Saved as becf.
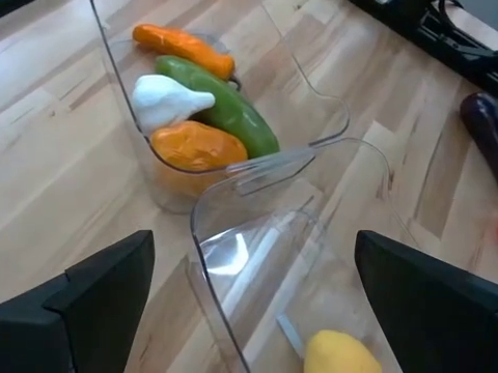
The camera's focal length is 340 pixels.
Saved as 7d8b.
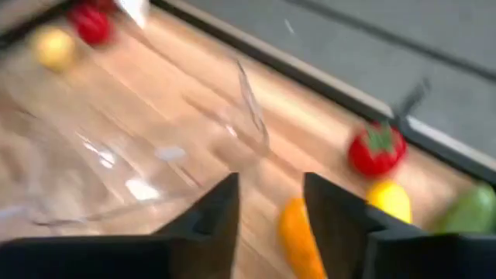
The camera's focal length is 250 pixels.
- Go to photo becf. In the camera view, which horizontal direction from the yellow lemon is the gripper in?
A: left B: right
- A
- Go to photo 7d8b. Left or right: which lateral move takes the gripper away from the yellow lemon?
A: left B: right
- A
